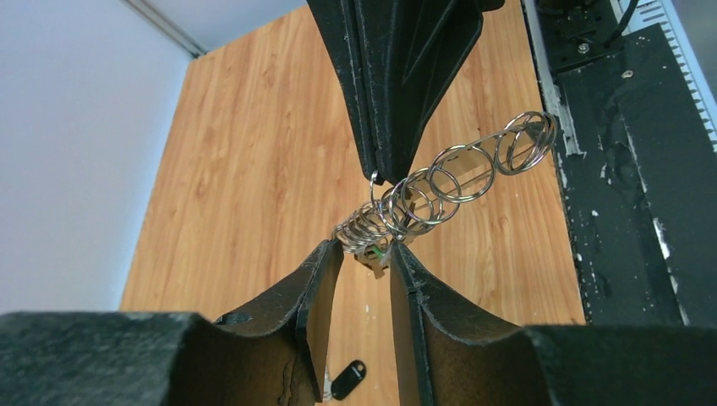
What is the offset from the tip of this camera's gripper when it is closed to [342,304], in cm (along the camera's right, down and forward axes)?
(-2.6, 9.6, 27.7)

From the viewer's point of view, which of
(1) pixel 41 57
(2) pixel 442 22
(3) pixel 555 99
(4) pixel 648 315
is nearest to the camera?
(2) pixel 442 22

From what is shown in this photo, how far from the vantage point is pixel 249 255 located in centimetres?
52.8

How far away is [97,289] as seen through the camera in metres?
0.63

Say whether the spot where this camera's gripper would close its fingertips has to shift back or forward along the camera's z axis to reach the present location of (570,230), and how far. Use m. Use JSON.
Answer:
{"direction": "forward", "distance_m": 0.193}

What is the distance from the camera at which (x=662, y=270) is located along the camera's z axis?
29.3 centimetres

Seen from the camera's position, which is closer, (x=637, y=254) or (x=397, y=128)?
(x=397, y=128)

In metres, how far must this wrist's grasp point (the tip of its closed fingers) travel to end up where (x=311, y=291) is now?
0.06

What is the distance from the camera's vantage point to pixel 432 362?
0.198 ft

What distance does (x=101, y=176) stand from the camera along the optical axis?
0.67 meters

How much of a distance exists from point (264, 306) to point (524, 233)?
33.0 cm

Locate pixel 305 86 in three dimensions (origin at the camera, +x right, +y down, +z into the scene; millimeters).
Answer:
(-100, -201, 612)

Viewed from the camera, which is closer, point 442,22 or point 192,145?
point 442,22

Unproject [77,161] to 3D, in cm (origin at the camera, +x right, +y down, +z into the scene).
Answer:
(-50.6, -7.8, 63.5)

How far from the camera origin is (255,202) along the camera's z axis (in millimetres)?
564

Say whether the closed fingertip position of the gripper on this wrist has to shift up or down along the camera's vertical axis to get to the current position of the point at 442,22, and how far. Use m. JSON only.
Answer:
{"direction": "up", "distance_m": 0.086}

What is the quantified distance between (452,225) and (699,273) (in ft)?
0.67

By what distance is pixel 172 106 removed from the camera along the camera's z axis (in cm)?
82.3

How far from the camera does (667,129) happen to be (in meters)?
0.33

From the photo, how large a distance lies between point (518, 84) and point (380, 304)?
29.8cm

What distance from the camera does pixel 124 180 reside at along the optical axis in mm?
703

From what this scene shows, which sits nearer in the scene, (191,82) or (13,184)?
(13,184)

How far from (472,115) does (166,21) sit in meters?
0.76

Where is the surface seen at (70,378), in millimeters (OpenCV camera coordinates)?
(-25, 15, 31)

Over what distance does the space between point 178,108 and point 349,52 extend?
0.80 m

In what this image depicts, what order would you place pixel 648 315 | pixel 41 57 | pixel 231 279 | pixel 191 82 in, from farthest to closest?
pixel 191 82 > pixel 41 57 > pixel 231 279 > pixel 648 315

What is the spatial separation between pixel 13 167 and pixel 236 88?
0.37m
